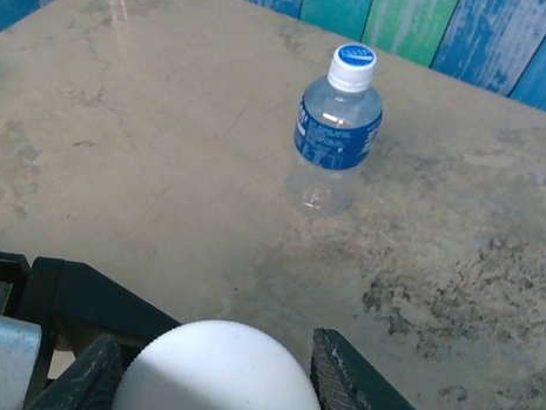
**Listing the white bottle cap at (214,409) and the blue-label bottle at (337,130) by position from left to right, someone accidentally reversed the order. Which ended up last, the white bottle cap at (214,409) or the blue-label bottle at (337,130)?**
The white bottle cap.

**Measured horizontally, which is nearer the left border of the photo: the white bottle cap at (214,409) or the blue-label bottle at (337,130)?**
The white bottle cap.

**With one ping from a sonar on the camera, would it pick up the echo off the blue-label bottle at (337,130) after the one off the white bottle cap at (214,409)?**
Yes.

